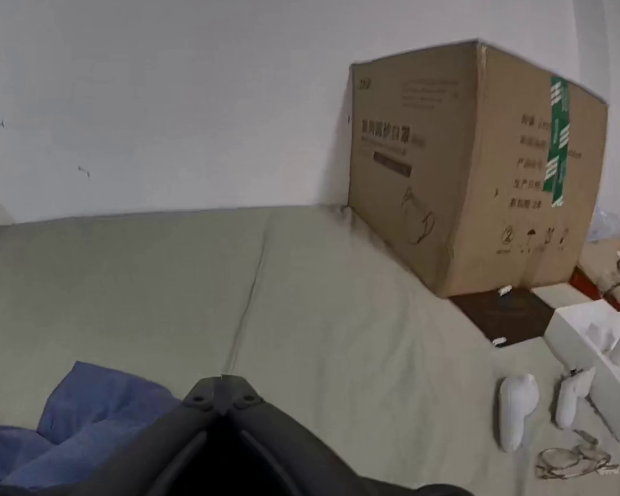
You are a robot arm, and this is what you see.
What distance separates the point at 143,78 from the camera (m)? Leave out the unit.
0.811

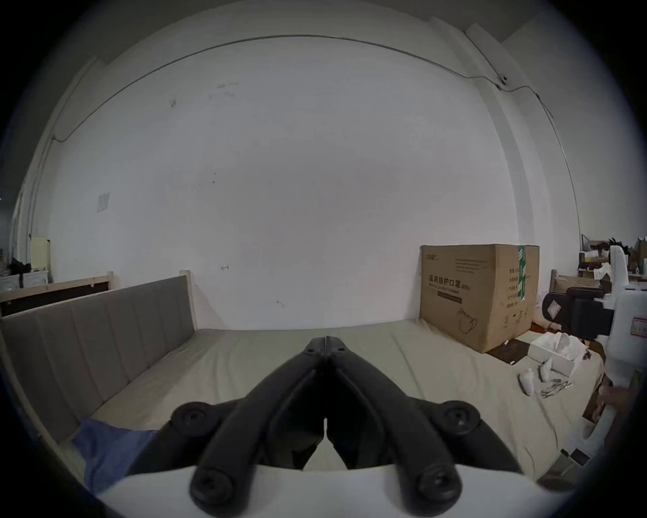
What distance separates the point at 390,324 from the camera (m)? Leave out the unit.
1.128

